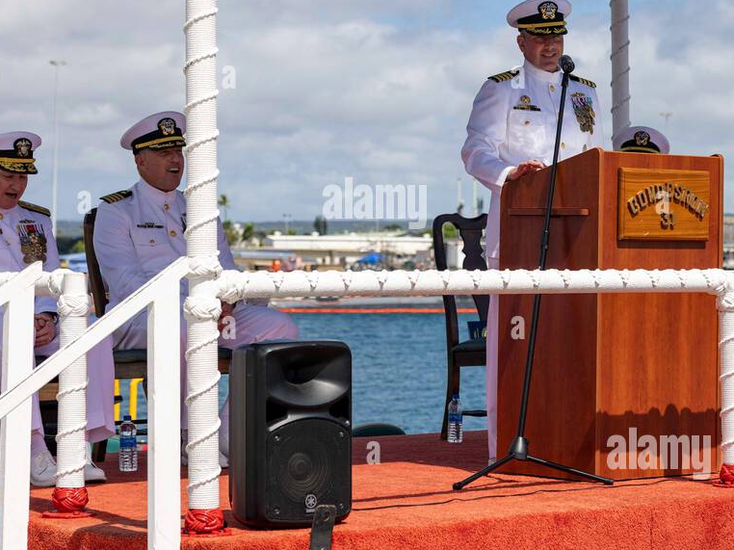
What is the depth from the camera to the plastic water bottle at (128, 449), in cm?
634.4
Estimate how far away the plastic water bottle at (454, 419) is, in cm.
749.2
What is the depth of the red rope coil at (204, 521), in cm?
434.8
